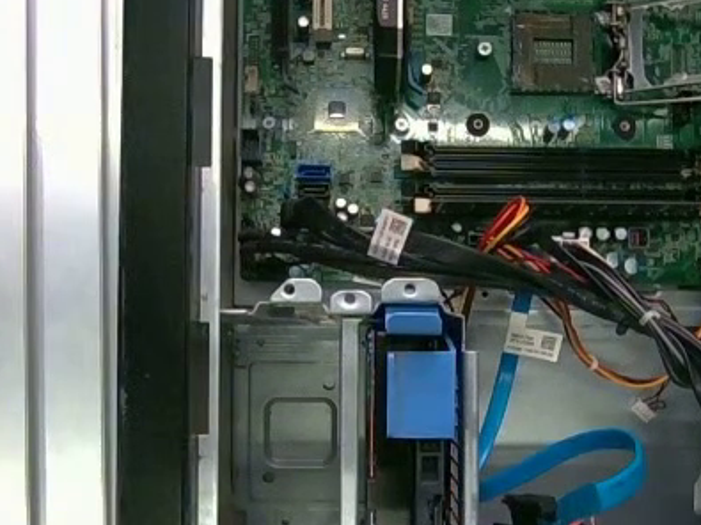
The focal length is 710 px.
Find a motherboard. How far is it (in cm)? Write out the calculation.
Pixel: (433, 45)
Endpoints: (240, 86), (646, 86)
Apparent span = 646 - 240 = 406 px
Actual span ~ 20.2 cm
Distance from the camera = focal length * actual span / apparent span = 710 * 20.2 / 406 = 35.3 cm
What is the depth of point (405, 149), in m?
0.338
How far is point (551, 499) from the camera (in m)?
0.172
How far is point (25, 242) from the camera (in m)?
0.368
